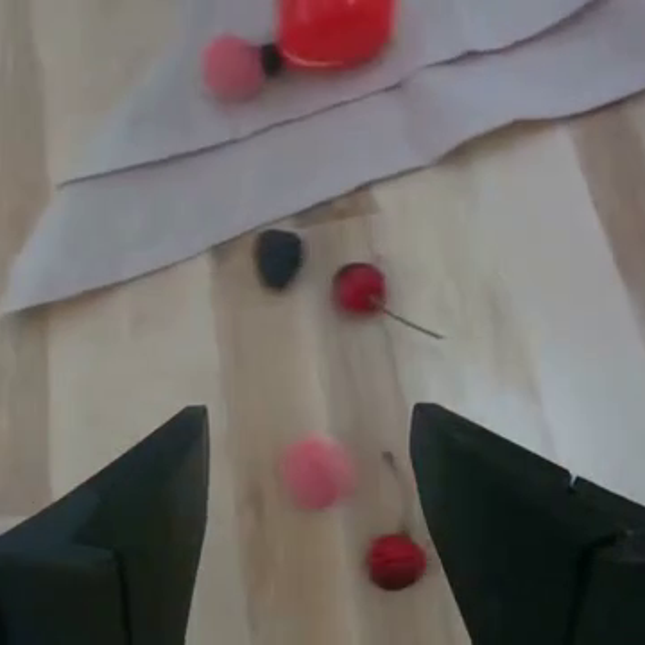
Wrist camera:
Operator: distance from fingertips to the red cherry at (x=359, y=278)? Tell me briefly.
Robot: roughly 15.1 centimetres
